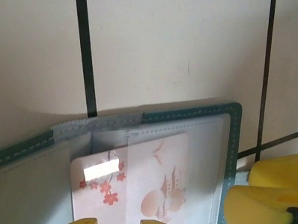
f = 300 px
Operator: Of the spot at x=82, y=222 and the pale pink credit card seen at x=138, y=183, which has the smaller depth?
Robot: the spot at x=82, y=222
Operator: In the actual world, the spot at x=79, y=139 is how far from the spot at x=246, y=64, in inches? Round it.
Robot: 4 inches
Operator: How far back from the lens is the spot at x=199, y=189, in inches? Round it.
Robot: 6 inches
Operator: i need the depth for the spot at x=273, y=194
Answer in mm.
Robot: 124 millimetres
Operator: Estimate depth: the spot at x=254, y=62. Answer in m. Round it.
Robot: 0.16 metres
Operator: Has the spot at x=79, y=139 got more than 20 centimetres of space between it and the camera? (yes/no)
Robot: no
